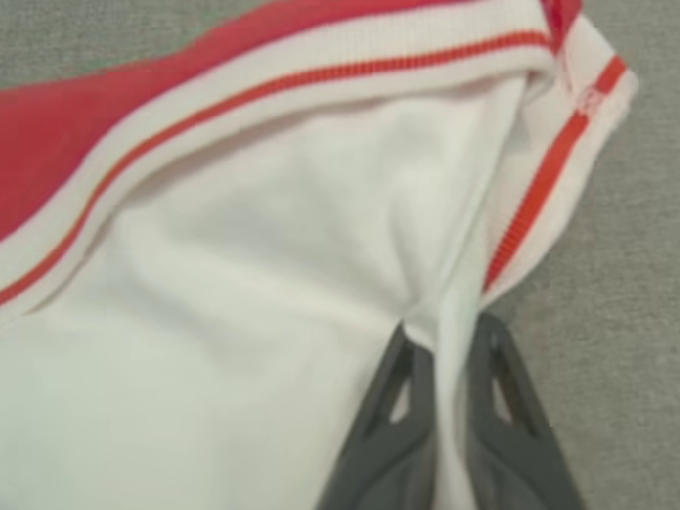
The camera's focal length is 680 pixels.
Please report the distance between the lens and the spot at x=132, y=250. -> 14.5 cm
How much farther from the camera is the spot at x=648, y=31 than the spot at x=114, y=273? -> 5.4 cm
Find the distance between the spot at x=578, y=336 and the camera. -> 15.8 cm
